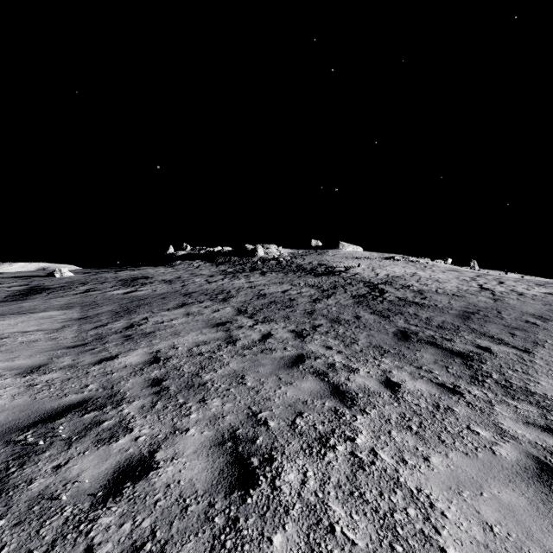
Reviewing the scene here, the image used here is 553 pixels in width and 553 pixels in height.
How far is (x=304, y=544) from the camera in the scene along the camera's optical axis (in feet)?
6.29

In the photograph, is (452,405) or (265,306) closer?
(452,405)

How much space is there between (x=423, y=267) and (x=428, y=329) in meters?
29.1

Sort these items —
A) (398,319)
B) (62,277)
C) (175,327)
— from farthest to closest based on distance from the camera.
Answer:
(62,277) → (398,319) → (175,327)

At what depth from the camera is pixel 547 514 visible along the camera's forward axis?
2324mm

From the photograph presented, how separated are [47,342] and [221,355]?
5.03m

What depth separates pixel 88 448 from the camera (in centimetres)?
296

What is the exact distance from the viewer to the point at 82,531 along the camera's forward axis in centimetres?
200

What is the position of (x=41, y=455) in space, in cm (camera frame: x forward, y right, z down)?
(285, -242, 185)

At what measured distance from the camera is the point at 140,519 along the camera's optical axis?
210 centimetres

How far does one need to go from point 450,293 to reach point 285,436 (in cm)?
1516

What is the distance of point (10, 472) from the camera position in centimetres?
260

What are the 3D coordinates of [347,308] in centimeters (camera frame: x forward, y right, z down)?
(1225, 316, 140)

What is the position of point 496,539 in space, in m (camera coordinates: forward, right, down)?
(2.06, 1.64, 1.96)

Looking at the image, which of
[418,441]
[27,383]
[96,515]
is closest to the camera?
[96,515]

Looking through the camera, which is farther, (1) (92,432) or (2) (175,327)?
(2) (175,327)

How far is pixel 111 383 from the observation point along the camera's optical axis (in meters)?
4.77

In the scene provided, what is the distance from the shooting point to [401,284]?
18.5 m

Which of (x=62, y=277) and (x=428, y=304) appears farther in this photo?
(x=62, y=277)

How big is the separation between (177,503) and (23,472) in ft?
5.30

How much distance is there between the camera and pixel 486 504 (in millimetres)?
2389

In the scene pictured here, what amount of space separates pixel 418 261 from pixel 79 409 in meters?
45.1

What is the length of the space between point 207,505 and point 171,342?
550cm
